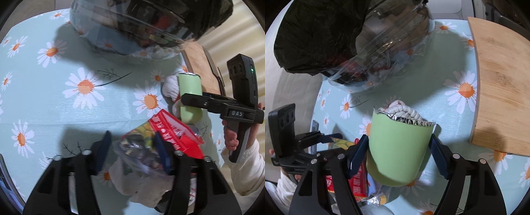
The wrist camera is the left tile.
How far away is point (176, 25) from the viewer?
0.220 feet

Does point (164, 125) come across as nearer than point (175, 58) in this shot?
Yes

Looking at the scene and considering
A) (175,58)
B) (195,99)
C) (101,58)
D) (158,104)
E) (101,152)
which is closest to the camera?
(101,152)

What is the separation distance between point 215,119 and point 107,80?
362 mm

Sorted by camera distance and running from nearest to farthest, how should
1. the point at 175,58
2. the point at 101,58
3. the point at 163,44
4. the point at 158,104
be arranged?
the point at 163,44
the point at 101,58
the point at 158,104
the point at 175,58

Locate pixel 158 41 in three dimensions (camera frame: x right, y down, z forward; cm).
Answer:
(3.0, -7.5, 9.7)

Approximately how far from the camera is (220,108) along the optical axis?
0.317 ft

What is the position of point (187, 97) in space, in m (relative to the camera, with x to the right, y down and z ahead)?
(0.081, -0.015, 0.136)

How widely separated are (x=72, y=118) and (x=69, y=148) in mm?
39

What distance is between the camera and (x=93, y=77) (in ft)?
0.45

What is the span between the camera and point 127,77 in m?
0.16

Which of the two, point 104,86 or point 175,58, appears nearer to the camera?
point 104,86

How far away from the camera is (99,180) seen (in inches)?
4.32

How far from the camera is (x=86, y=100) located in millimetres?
127

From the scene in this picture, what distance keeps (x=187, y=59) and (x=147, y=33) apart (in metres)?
0.22

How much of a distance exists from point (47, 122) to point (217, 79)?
0.55 meters

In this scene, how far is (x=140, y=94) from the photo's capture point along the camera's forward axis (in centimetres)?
16.2

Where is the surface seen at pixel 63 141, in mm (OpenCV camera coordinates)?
(-87, 44, 104)

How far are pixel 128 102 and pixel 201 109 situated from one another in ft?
0.41

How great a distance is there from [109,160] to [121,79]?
0.393ft

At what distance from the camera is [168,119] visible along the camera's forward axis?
141mm

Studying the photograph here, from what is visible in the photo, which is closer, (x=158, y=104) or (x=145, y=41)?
(x=145, y=41)

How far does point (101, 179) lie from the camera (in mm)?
111
